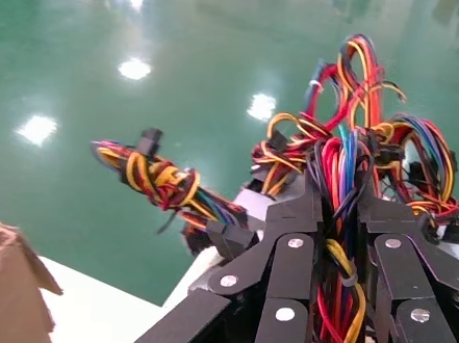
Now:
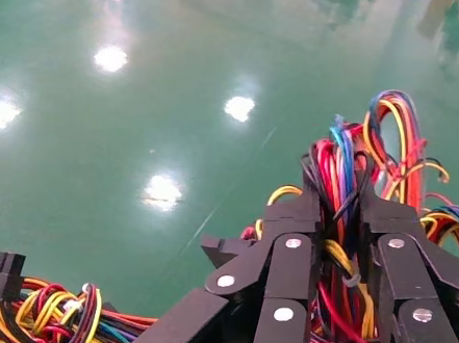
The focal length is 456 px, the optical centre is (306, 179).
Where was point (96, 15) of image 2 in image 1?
[119, 26]
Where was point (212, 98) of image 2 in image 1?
[235, 98]
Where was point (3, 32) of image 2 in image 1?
[43, 48]
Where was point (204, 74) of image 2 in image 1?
[227, 72]
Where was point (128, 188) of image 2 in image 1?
hidden
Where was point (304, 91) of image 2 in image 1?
hidden
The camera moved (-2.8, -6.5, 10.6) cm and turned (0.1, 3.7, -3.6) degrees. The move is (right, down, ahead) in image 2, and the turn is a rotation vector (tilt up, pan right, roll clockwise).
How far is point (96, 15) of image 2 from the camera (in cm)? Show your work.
In image 1: (119, 26)
Lens distortion: small
Corrected for the turn = (119, 26) rotated by (-0.1, -3.7, 3.6) degrees = (94, 10)
Parallax in y = 10 − 15 = -5 px, too small to triangulate
Estimated depth ≈ 219.8 cm
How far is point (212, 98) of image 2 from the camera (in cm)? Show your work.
In image 1: (235, 98)
Lens distortion: small
Corrected for the turn = (235, 98) rotated by (-0.1, -3.7, 3.6) degrees = (210, 93)
Parallax in y = 93 − 98 = -5 px, too small to triangulate
Estimated depth ≈ 195.0 cm
